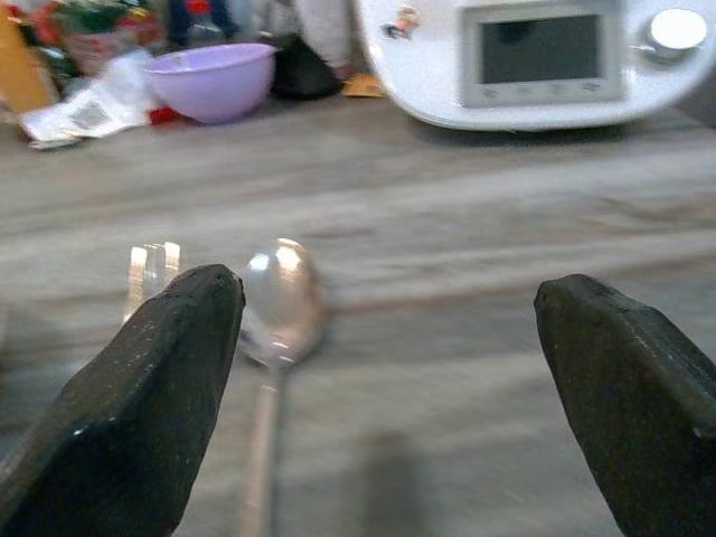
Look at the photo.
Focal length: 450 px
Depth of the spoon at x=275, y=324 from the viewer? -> 0.197 meters.
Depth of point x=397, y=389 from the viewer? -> 0.177 meters.
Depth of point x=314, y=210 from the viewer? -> 0.304 meters.
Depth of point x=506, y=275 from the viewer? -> 0.227 meters.
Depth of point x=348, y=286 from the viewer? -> 0.233 meters.
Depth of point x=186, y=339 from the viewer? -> 0.072 meters.
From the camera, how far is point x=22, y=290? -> 0.260 meters.
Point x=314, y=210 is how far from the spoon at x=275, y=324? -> 0.124 meters.
